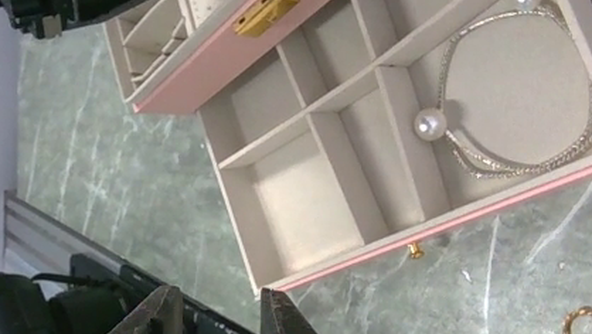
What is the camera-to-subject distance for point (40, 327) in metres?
0.431

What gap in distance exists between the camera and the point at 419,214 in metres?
0.287

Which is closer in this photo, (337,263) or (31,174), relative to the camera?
(337,263)

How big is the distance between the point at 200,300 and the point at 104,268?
0.143m

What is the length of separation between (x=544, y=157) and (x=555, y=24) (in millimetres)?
55

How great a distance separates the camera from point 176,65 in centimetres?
33.5

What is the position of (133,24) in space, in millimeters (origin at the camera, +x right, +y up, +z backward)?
(-100, 87, -379)

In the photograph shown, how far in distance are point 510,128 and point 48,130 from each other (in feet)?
1.640

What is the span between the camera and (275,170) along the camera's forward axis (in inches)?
15.15

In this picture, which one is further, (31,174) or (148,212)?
(31,174)

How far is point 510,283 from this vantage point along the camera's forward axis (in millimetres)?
289

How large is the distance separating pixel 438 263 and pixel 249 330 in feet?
0.528

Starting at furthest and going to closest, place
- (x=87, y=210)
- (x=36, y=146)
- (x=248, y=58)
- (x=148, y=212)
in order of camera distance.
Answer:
(x=36, y=146)
(x=87, y=210)
(x=148, y=212)
(x=248, y=58)

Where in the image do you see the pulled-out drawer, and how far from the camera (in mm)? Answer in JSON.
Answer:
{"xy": [480, 208], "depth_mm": 266}

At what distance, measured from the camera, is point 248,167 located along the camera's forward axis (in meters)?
0.395

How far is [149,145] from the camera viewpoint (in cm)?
49.8

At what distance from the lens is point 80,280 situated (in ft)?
1.818

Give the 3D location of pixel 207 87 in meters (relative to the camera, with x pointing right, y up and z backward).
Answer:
(-0.053, 0.046, -0.363)
